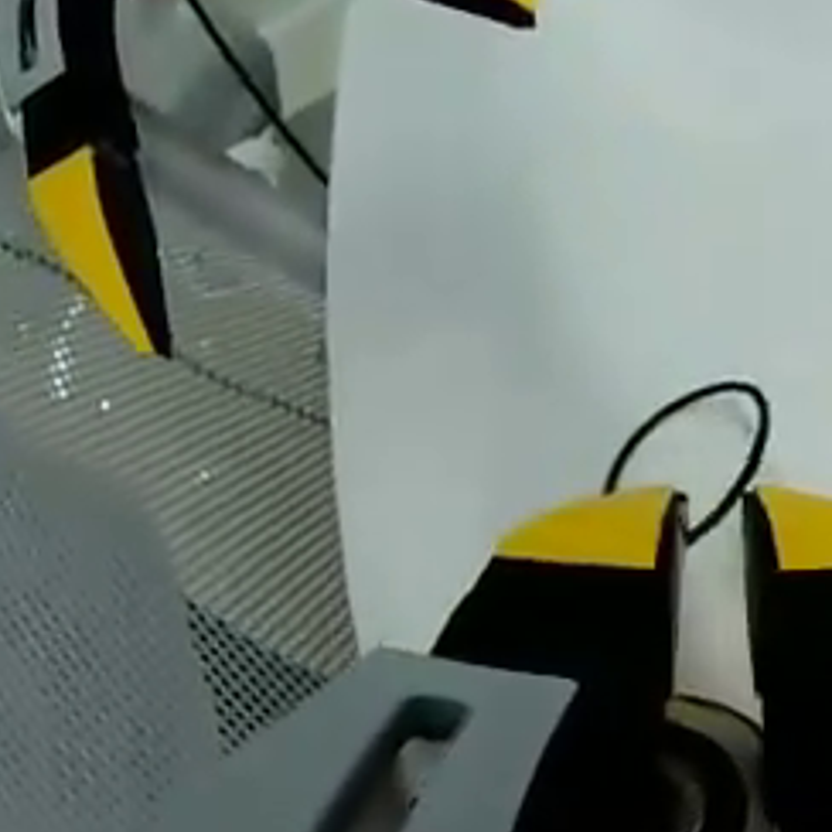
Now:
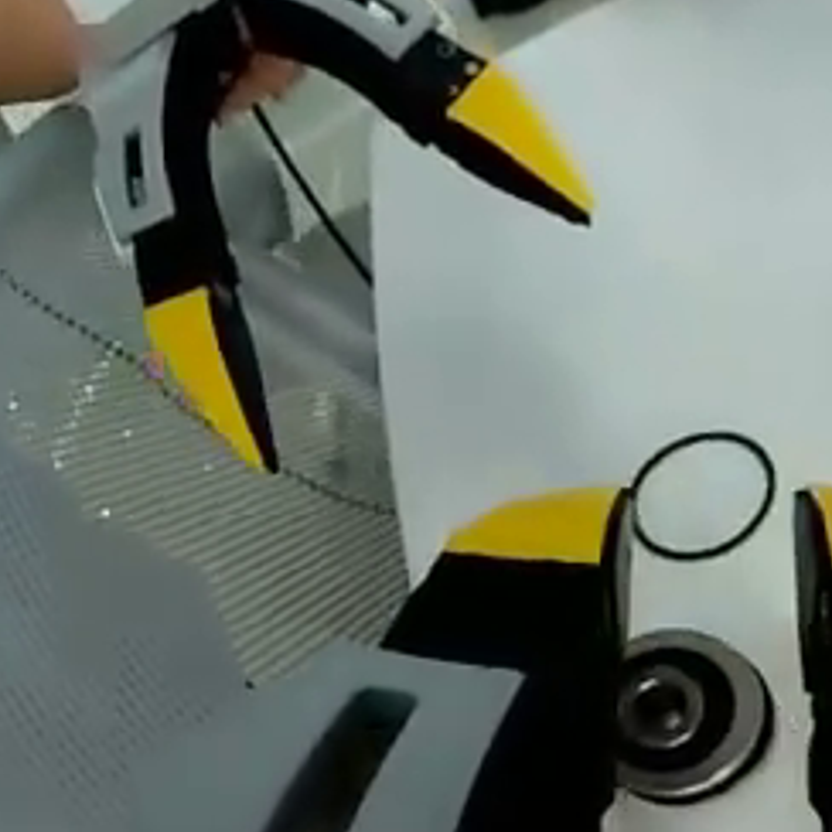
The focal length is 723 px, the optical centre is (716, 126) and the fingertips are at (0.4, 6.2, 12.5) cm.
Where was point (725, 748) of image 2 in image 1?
out of view
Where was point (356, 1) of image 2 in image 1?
out of view
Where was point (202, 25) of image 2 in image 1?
out of view
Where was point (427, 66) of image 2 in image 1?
out of view
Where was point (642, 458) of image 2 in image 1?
[651, 406]
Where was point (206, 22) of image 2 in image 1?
out of view
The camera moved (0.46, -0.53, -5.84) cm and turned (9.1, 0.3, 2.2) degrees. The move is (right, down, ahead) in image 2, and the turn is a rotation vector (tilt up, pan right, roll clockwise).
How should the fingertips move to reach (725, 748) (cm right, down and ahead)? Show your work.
Match in image 1: out of view, so can't triangulate
Depth ≈ 10.5 cm
Right of the camera ≈ 0.2 cm
Down from the camera ≈ 12.4 cm
Offset = (right, down, depth) - fingertips = (0.2, 12.4, 10.5) - (0.4, 6.2, 12.5) = (-0.2, 6.2, -2.0) cm
Would closing now pinch that exact spot? no
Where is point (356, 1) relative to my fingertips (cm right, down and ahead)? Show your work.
Match in image 1: out of view, so can't triangulate
Depth ≈ 19.5 cm
Right of the camera ≈ -10.8 cm
Down from the camera ≈ -3.8 cm
Offset = (right, down, depth) - fingertips = (-10.8, -3.8, 19.5) - (0.4, 6.2, 12.5) = (-11.2, -10.0, 7.0) cm
Would closing now pinch that exact spot? no
